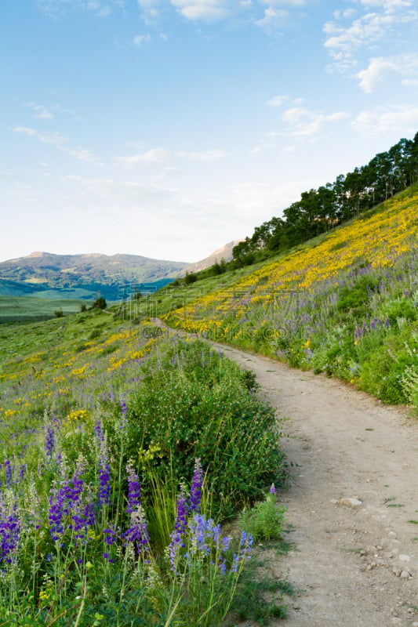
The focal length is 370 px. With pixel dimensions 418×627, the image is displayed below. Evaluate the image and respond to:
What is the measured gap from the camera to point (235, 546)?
3584 mm

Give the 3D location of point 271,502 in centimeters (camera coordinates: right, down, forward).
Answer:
(64, 193, 382)

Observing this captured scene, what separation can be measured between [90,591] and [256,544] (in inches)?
64.4

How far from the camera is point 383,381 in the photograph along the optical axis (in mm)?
7926

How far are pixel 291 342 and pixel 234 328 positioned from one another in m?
6.29

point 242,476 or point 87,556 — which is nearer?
point 87,556

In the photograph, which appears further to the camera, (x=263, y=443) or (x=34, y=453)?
(x=34, y=453)

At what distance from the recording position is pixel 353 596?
9.63 ft

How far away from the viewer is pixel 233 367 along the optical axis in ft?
31.1

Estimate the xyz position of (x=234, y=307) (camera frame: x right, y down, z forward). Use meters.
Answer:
(1.60, -0.37, 23.86)

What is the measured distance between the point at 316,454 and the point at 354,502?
1.51m

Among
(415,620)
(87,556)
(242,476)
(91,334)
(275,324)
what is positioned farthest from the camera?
(91,334)

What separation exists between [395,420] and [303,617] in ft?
16.6

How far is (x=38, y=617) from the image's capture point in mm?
2150

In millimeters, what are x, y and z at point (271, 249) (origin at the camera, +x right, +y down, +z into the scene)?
(12793, -13033, 76375)

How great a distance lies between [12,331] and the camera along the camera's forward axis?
73.4m

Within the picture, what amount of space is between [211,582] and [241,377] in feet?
20.1

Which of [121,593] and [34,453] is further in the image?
[34,453]

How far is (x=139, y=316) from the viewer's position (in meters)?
44.7

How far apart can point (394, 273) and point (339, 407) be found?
23.1ft

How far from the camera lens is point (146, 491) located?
14.6ft

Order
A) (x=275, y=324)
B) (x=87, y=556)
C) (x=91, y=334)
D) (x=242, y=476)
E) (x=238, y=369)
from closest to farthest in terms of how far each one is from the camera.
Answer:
(x=87, y=556) < (x=242, y=476) < (x=238, y=369) < (x=275, y=324) < (x=91, y=334)

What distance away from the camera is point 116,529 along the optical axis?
3693 millimetres
